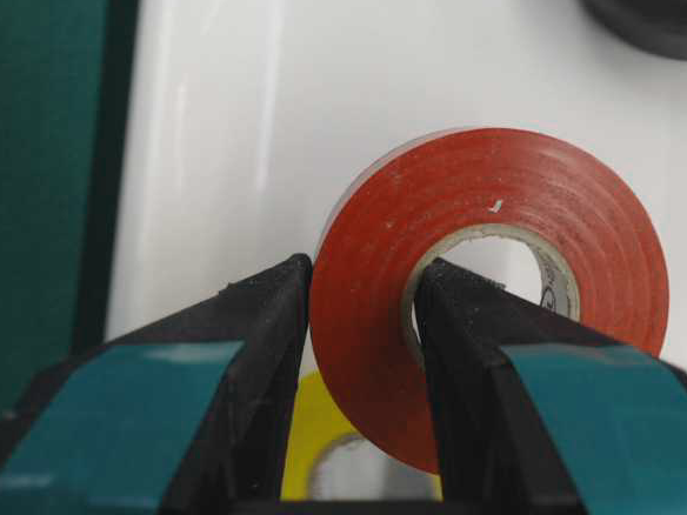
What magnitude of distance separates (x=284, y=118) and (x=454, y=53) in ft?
0.178

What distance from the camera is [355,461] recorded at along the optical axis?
0.218m

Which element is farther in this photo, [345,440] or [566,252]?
[345,440]

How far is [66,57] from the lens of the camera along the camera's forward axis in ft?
0.843

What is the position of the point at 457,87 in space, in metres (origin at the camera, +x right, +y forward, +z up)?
(0.033, 0.222, 0.050)

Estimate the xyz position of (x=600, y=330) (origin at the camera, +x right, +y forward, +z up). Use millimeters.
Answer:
(45, 135, -13)

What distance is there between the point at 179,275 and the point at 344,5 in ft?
0.314

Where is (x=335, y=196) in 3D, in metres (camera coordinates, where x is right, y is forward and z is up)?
(-0.002, 0.226, 0.018)

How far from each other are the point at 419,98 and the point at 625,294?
0.108m

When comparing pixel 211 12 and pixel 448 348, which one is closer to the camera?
pixel 448 348

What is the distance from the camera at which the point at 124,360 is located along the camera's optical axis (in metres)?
0.088

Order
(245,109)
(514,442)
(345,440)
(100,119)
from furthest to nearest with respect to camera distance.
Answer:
(100,119) > (245,109) > (345,440) > (514,442)

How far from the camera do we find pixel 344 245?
0.133m

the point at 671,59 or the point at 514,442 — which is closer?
the point at 514,442

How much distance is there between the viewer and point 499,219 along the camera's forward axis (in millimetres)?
132

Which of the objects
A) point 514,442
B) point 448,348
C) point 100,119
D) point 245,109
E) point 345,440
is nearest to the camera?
point 514,442

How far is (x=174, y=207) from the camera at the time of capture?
222mm

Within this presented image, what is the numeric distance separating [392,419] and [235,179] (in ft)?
0.367

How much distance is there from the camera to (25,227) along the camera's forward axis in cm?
25.6

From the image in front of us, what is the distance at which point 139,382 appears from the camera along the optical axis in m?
0.083

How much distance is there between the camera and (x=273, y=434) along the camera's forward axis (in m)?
0.134

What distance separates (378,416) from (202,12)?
14.4 centimetres

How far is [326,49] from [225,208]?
0.188ft
